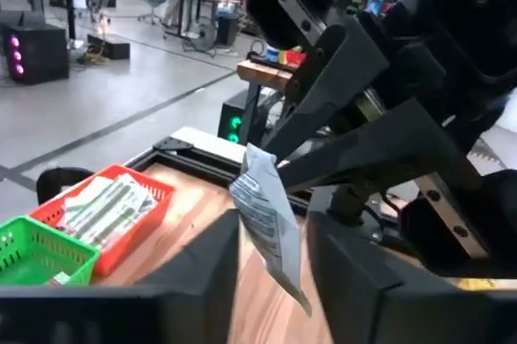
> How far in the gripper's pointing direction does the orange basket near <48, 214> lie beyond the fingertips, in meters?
0.231
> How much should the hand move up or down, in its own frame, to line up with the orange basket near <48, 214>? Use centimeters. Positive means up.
-11.5
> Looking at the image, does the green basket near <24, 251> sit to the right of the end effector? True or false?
False
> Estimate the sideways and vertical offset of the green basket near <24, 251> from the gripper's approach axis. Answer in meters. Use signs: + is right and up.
[-0.267, -0.147]
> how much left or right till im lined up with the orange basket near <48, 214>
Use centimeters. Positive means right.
-25.0
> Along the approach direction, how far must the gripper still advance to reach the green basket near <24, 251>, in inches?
7.9
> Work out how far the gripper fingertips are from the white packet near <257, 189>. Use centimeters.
1.6
